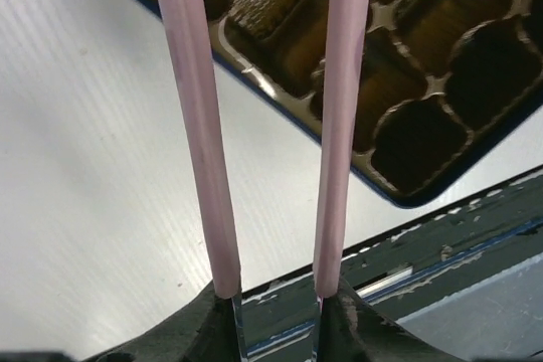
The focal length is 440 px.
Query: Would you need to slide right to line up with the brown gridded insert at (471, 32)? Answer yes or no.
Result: yes
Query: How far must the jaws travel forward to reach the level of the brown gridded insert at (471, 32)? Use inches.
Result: Still 3.5 inches.
